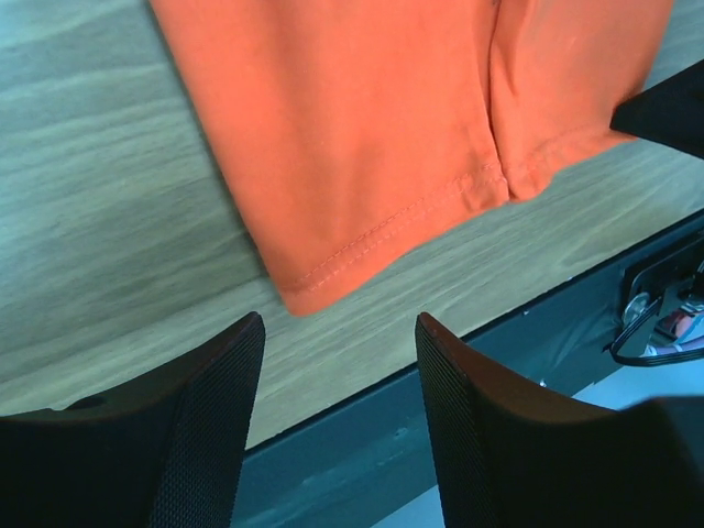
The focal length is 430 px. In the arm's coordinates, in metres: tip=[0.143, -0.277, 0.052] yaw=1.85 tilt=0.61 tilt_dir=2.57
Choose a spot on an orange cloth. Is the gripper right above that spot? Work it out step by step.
Orange cloth: at (367, 123)
Where the gripper would land: (303, 285)
Gap right in the image ~ 0.034 m
Gap up in the image ~ 0.058 m
Image right, in the arm's axes = (cos(yaw), sin(yaw)) = (cos(1.85), sin(1.85)) = (-0.276, 0.961)
Image up, in the arm's axes = (-sin(yaw), cos(yaw)) = (-0.961, -0.276)
Move = gap right * image right + gap up * image up = 0.034 * (-0.276, 0.961) + 0.058 * (-0.961, -0.276) = (-0.065, 0.017) m
Target = tip + move = (0.143, -0.277) + (-0.065, 0.017) = (0.078, -0.260) m
Length of the move = sqrt((-0.065)**2 + 0.017**2) = 0.067 m
Lined up (within 0.02 m)? 0.067 >= 0.02, so no
